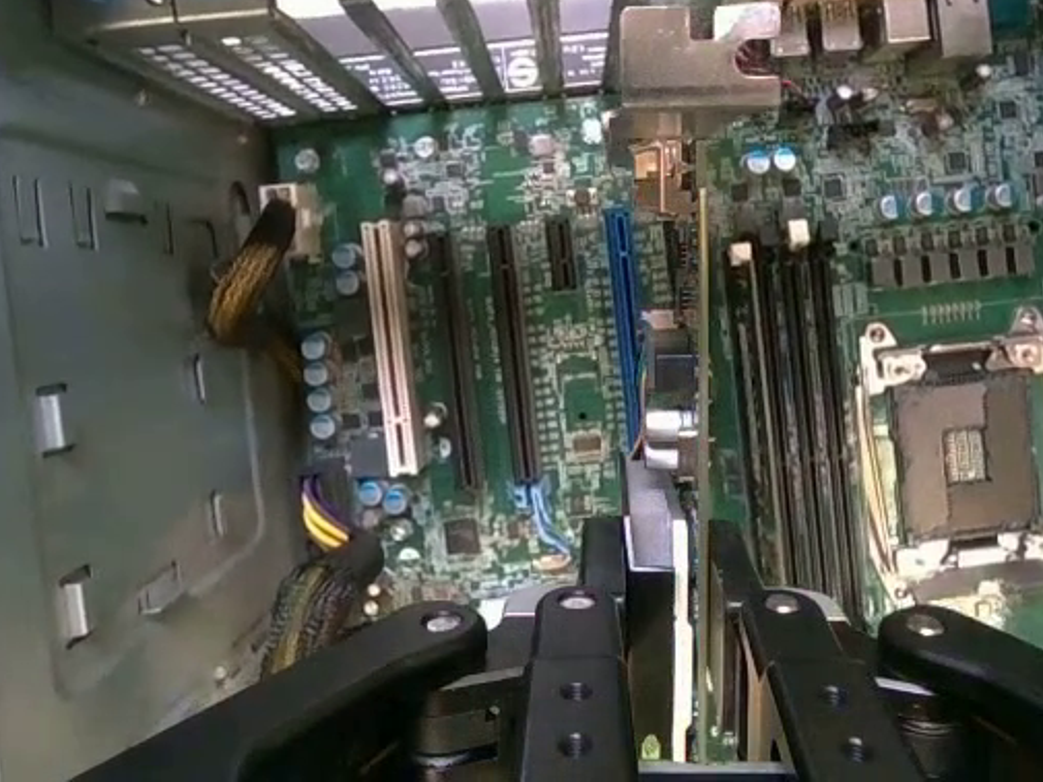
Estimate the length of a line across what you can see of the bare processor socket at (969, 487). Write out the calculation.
True size: about 7.9 cm
Edges: (953, 345), (979, 566)
Size in pixels = sqrt((979 - 953)^2 + (566 - 345)^2) = 223 px
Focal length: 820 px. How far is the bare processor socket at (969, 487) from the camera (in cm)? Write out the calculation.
Distance = focal length * true size / size in pixels = 820 * 7.9 / 223 = 29.0 cm
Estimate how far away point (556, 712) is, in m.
0.080
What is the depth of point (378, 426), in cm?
28.4
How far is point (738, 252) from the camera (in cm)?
26.6
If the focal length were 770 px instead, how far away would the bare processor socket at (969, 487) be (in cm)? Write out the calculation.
Distance = focal length * true size / size in pixels = 770 * 7.9 / 223 = 27.3 cm
